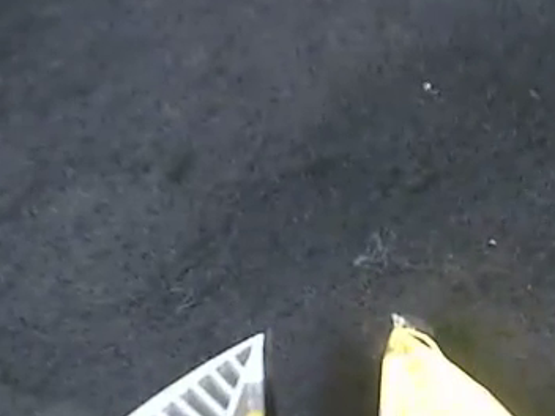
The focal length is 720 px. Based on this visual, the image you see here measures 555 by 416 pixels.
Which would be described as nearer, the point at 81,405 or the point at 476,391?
the point at 476,391

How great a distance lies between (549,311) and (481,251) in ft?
0.06

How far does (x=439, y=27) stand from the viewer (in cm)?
13.7

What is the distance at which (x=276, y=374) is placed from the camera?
138 millimetres

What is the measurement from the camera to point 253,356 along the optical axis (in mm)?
118

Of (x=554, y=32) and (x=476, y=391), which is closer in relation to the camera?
(x=476, y=391)

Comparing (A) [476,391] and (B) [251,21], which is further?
(B) [251,21]

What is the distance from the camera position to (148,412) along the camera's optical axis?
4.08 inches

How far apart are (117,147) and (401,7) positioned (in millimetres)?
61

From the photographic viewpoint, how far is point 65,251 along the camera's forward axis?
0.467ft

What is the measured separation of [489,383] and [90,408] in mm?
78

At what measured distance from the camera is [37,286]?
14.3 centimetres

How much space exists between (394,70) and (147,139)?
1.95 inches

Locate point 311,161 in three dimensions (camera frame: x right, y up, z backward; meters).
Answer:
(0.007, 0.009, -0.138)

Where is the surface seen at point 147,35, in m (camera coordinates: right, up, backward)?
(-0.025, 0.033, -0.143)

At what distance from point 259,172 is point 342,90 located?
2.2 cm

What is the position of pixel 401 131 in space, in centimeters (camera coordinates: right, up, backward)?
(2.4, 1.5, -13.7)

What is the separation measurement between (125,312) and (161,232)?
0.02m

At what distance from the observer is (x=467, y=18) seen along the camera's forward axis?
13.6 cm

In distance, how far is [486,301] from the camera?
0.14m

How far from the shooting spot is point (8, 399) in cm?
14.3
